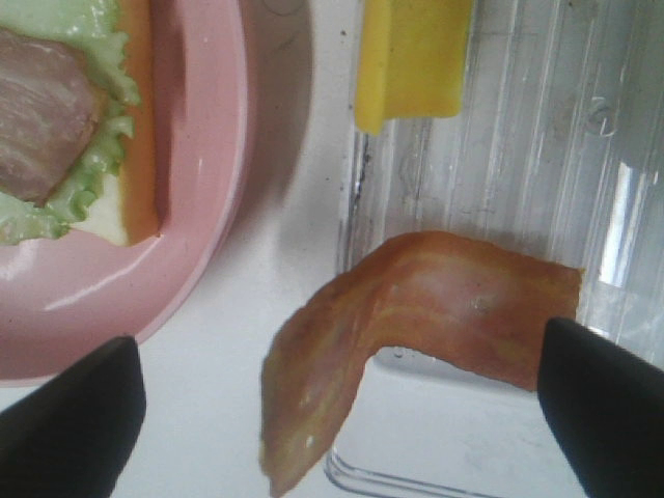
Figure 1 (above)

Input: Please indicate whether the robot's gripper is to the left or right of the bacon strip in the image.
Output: Left
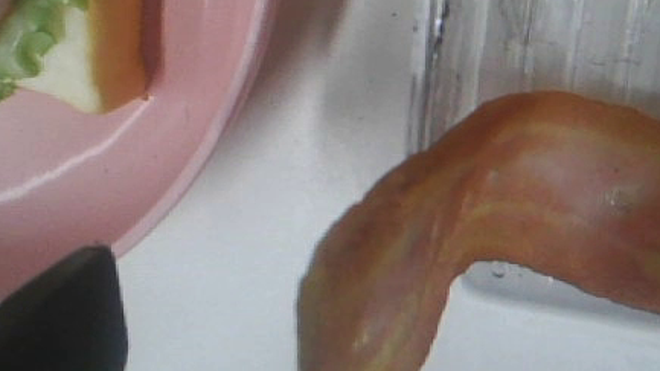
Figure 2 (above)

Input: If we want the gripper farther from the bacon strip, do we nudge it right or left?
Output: Left
